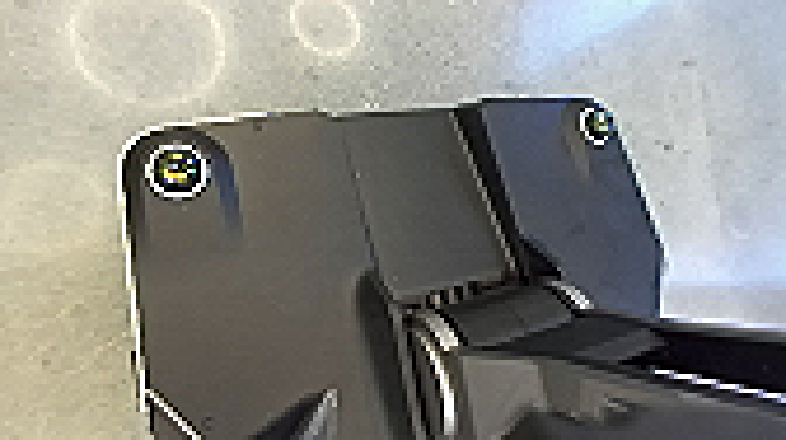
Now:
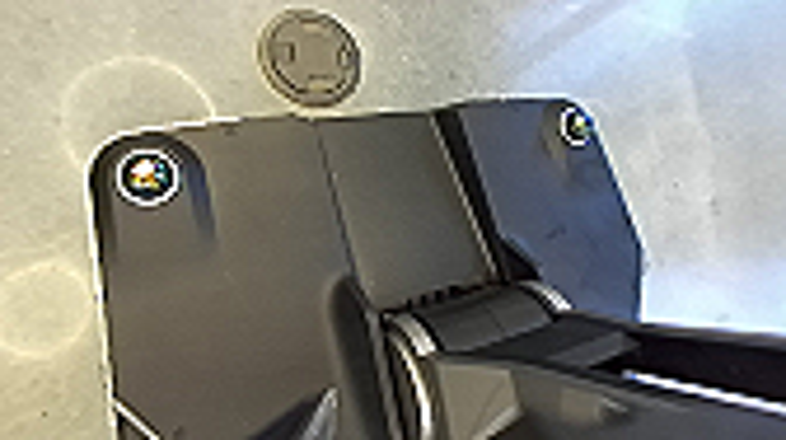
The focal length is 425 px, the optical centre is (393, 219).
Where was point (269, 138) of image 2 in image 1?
[294, 133]
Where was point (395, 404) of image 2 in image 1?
[418, 403]
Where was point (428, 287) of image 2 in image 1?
[449, 283]
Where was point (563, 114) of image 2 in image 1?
[582, 114]
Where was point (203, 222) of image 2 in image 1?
[231, 215]
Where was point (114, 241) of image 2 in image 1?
[146, 233]
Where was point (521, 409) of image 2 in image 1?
[549, 404]
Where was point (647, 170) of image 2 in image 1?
[664, 170]
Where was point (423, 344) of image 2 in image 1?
[446, 338]
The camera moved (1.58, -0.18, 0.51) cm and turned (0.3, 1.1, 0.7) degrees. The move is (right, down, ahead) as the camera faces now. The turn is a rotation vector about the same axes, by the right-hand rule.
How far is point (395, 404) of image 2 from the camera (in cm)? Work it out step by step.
Same point in image 1: (418, 403)
Lens distortion: small
With the camera's turn undone = (418, 403) rotated by (-0.3, -1.1, -0.7) degrees = (412, 405)
Shift in x = 412 − 395 = 17 px
Pixels from centre = 412 − 393 = 19 px
Depth = (focal length × move right − pixels from centre × move ahead) / shift = (425 × 1.58 − 19 × 0.51) / 17 = (671.5 − 9.69) / 17 = 661.81 / 17 = 38.9 cm
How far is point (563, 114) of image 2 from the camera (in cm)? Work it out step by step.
Same point in image 1: (582, 114)
Lens distortion: small
With the camera's turn undone = (582, 114) rotated by (-0.3, -1.1, -0.7) degrees = (571, 115)
Shift in x = 571 − 563 = 8 px, too small to triangulate
Depth by eye ≈ 60.3 cm
